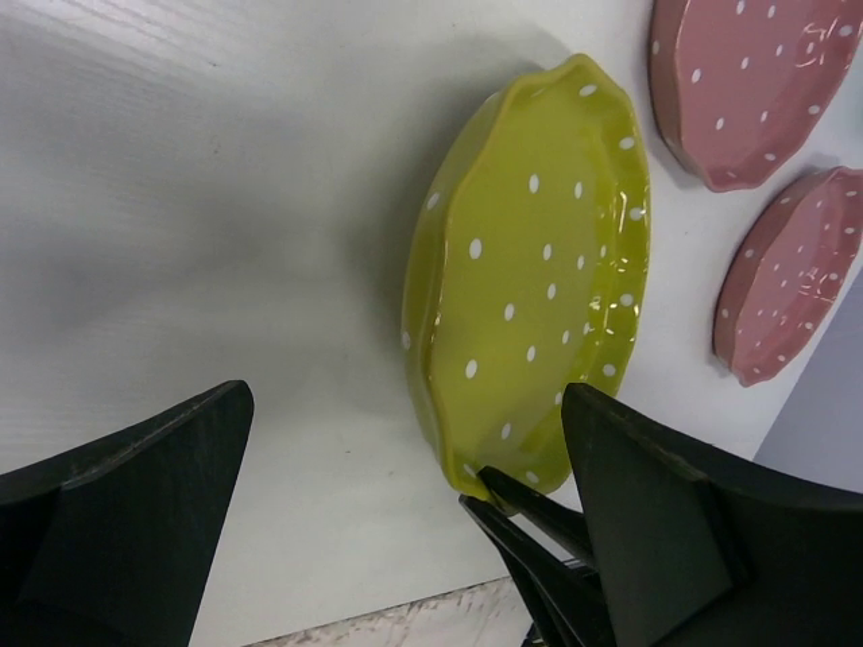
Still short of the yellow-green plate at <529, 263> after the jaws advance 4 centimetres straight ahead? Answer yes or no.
yes

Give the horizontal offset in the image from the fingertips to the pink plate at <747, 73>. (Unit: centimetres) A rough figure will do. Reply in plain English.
My estimate is 19 centimetres right.

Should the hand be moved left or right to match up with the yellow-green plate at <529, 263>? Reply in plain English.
Right, no doubt.

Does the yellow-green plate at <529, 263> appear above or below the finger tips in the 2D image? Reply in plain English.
The yellow-green plate at <529, 263> appears above the finger tips in the 2D image.

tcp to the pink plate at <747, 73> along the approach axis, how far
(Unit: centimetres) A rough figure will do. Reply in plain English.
23 centimetres along the approach axis.

